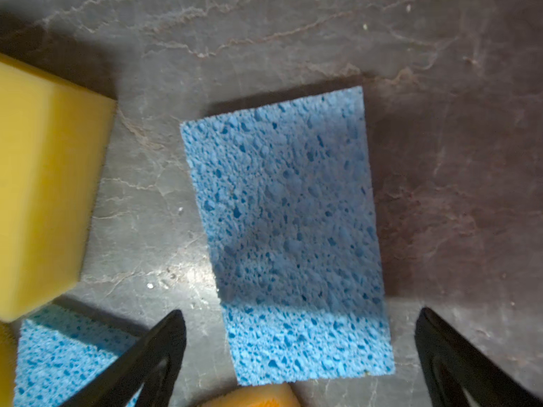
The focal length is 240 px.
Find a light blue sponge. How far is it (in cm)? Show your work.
Pixel: (278, 161)
Edges: (271, 105), (303, 379)
Apparent size = √((303 - 271)² + (379 - 105)²) = 276 px
True size ≈ 12.0 cm
Depth = focal length · true size / apparent size = 240 · 12.0 / 276 = 10.4 cm
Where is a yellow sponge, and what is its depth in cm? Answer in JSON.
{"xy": [37, 123], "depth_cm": 8.8}
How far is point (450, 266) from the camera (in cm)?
11.3
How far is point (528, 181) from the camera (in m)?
0.10
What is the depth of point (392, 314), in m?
0.12
